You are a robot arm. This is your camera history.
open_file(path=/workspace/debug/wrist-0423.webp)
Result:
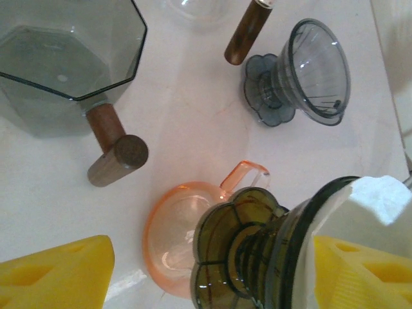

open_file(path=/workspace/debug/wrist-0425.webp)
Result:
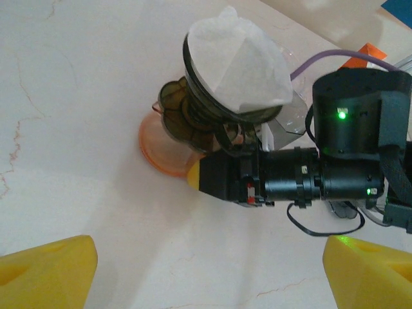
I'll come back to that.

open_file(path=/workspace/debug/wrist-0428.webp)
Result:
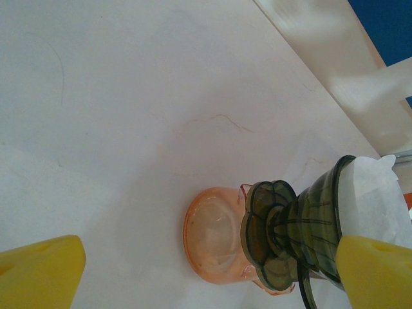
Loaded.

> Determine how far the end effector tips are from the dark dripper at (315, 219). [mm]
93 millimetres.
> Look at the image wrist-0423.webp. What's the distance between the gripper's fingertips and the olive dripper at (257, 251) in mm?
50 millimetres.
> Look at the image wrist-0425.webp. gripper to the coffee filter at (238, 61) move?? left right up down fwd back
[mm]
Right: 23 millimetres, up: 51 millimetres, forward: 146 millimetres.
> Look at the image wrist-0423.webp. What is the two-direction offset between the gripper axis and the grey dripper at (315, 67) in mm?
Right: 127 millimetres, up: 35 millimetres.
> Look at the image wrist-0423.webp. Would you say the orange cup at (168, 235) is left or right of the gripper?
Left.
